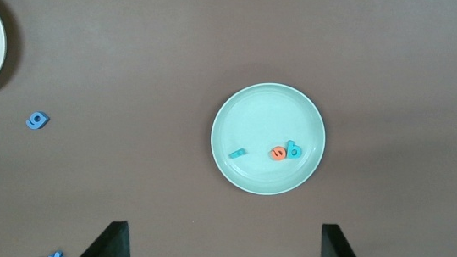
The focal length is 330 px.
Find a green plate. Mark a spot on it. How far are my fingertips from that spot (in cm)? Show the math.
Where the fingertips would meet: at (228, 231), depth ≈ 16.4 cm
Green plate: at (265, 111), depth ≈ 58.3 cm
Ahead = object depth - fingertip depth = 58.3 - 16.4 = 41.9 cm
Right of the fingertips ≈ 3.8 cm
Down from the fingertips ≈ -6.0 cm
Total distance = sqrt(ahead^2 + right^2 + down^2) = sqrt(41.9^2 + 3.8^2 + (-6.0)^2) = 42.5 cm
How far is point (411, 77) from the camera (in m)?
0.586
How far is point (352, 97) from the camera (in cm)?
58.8
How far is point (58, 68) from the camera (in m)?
0.563
